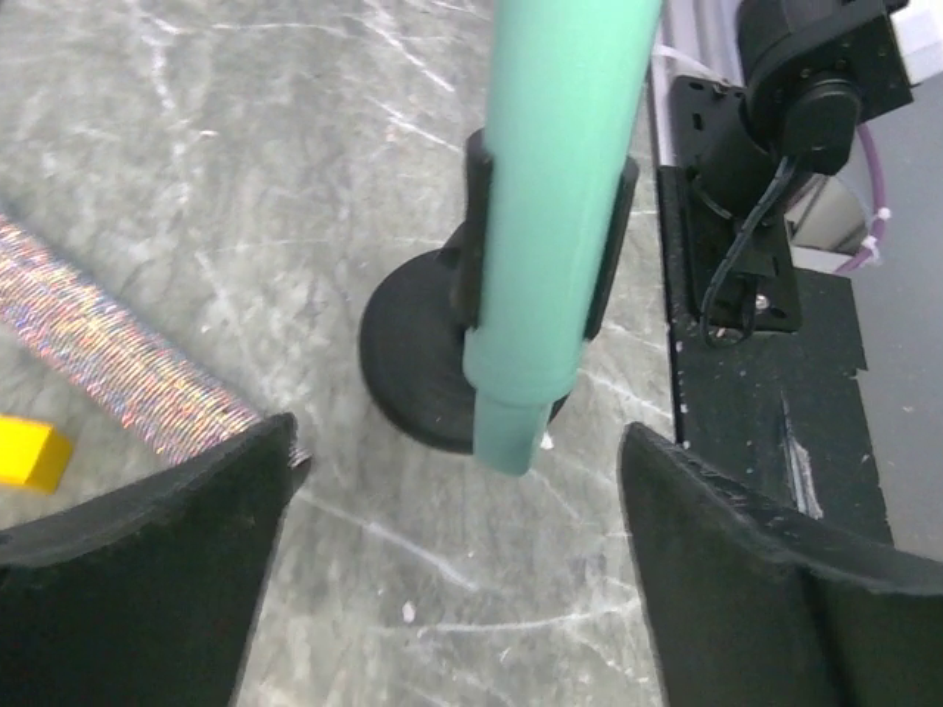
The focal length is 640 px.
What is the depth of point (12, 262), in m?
0.27
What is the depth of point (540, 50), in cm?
12.0
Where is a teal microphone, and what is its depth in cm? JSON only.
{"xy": [570, 47], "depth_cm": 11.8}
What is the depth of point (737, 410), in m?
0.35
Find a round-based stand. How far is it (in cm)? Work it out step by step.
Pixel: (423, 394)
Edges: (400, 267), (428, 446)
Apparent size = √((428 − 400)² + (446 − 267)²) = 181 px
Physical size ≈ 9.6 cm
Depth = focal length × physical size / apparent size = 640 × 9.6 / 181 = 33.9 cm
